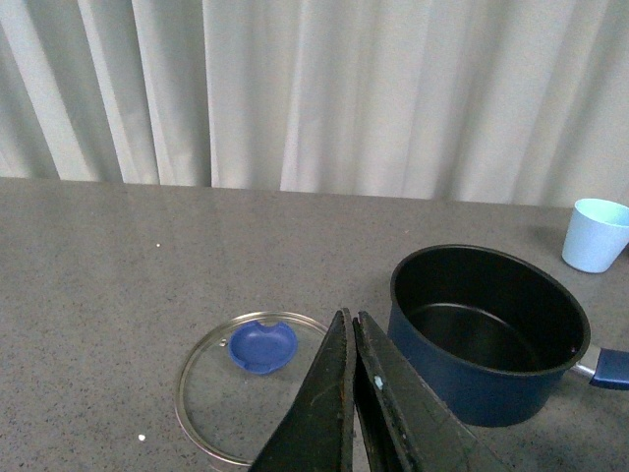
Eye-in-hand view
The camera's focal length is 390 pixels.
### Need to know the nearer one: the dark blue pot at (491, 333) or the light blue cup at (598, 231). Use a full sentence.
In the depth comparison of the dark blue pot at (491, 333) and the light blue cup at (598, 231), the closer one is the dark blue pot.

